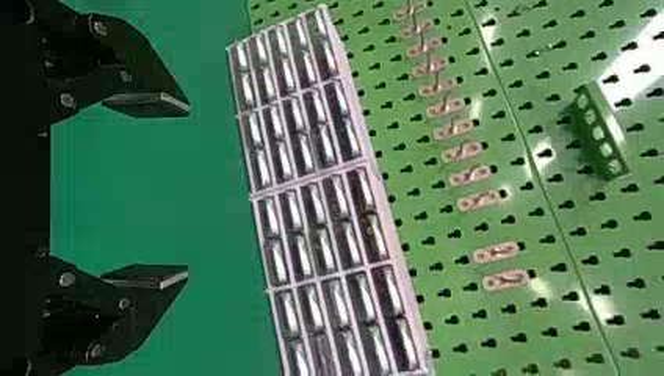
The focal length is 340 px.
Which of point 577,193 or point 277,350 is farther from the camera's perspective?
point 577,193

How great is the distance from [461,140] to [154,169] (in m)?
0.542

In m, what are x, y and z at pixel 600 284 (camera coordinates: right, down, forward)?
(0.445, 0.156, 0.557)

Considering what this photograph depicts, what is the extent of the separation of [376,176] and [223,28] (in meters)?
0.453

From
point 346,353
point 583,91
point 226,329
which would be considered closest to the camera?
point 226,329

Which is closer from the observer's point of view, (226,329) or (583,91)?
(226,329)

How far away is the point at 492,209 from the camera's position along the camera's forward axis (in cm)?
62.8

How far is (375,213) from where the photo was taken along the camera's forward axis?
0.531m

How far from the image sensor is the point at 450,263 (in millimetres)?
632

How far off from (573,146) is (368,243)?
0.430 m

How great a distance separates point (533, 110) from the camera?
0.640 metres

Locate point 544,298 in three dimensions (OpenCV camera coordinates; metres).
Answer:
(0.366, 0.187, 0.582)

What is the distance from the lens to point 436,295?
630 mm

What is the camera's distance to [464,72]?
692 mm

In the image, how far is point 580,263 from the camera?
57.1cm

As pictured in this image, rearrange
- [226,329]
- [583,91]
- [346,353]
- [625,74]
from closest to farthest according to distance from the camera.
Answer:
[226,329]
[346,353]
[583,91]
[625,74]

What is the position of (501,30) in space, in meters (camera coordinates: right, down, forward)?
(0.344, -0.329, 0.686)

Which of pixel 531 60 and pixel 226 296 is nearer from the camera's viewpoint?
pixel 226 296

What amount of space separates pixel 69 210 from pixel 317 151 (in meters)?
0.361

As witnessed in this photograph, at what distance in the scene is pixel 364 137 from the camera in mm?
630

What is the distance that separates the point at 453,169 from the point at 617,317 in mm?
358

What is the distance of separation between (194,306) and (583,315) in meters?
0.607

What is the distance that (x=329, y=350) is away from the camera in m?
0.517
